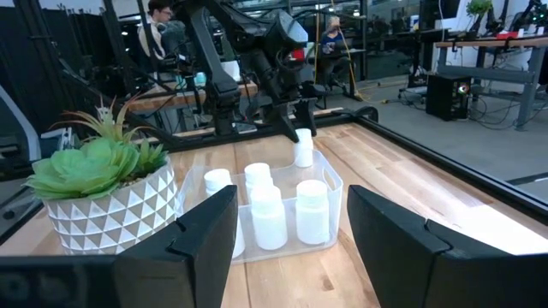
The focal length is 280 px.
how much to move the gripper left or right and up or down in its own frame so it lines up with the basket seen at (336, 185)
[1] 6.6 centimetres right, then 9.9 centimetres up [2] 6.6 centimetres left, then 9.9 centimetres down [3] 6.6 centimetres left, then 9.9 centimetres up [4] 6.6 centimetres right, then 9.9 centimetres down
4
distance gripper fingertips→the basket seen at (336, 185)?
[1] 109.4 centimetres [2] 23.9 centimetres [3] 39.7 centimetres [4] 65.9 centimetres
2
